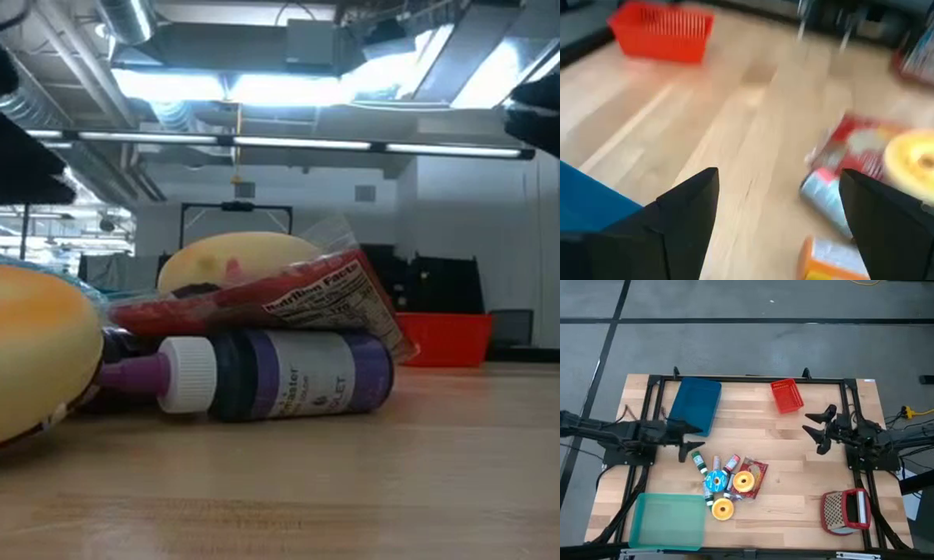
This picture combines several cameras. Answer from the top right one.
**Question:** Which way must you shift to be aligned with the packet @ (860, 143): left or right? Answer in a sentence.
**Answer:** To grasp the packet @ (860, 143), the jaws have to slide right.

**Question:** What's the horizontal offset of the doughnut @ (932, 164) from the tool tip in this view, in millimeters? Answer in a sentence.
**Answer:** The lateral move that lines the hand up with the doughnut @ (932, 164) is 165mm right.

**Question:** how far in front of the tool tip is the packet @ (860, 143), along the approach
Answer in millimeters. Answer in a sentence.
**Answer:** Looking down the gripper's axis, the fingertips are behind the packet @ (860, 143) by 206mm.

